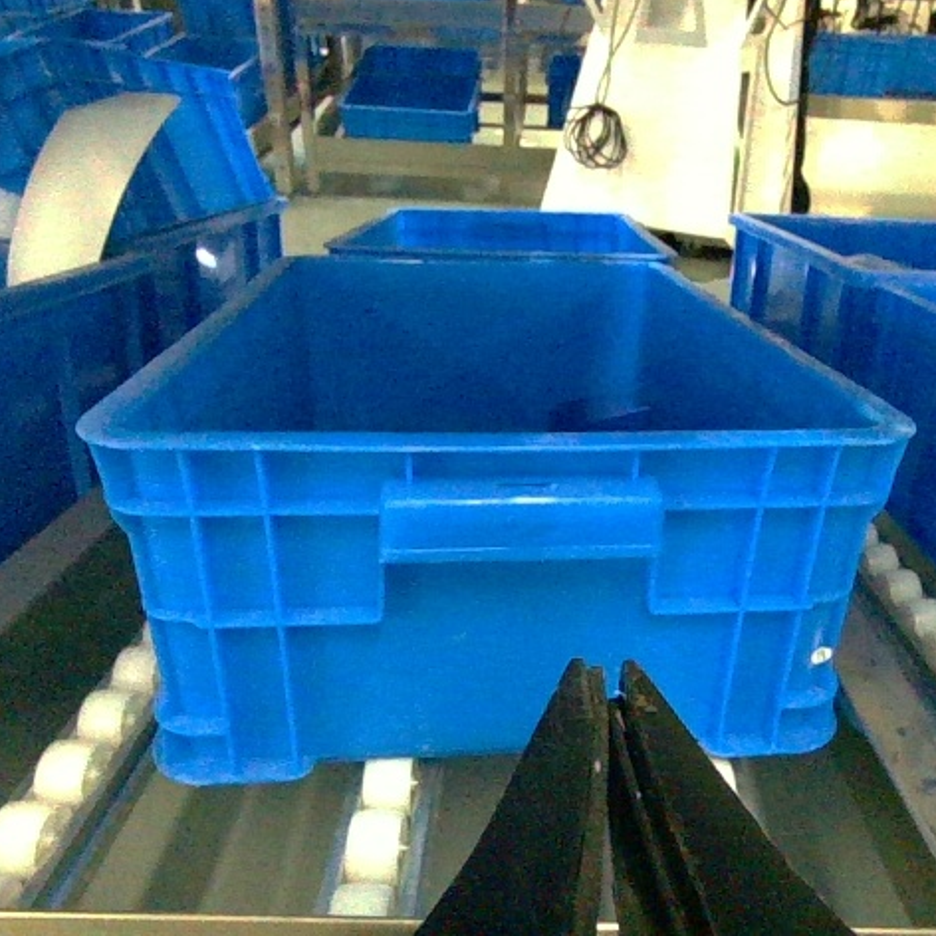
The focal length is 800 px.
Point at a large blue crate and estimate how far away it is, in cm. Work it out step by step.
Location: (401, 488)
Edge pixels: (123, 528), (887, 487)
Size in the image = √((887 - 123)² + (528 - 487)²) = 765 px
Actual size ≈ 29.6 cm
Depth = focal length · actual size / size in the image = 800 · 29.6 / 765 = 31.0 cm
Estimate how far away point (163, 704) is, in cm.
33.3
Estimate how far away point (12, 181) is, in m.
0.688
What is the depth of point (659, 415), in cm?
64.9
